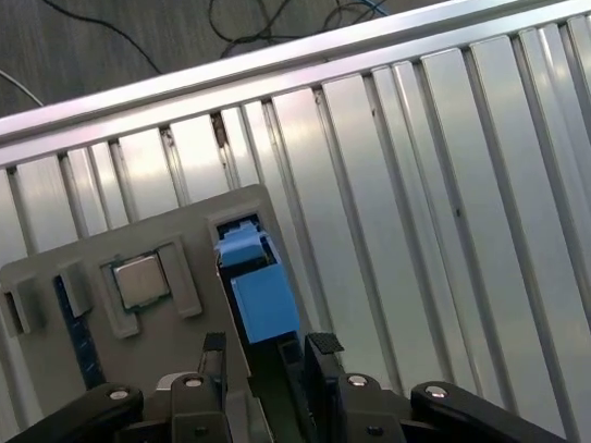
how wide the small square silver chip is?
Close to 3.2 cm.

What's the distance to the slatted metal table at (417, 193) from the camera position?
It's roughly 33.0 cm from the lens.

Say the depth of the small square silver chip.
Looks like 30.6 cm.

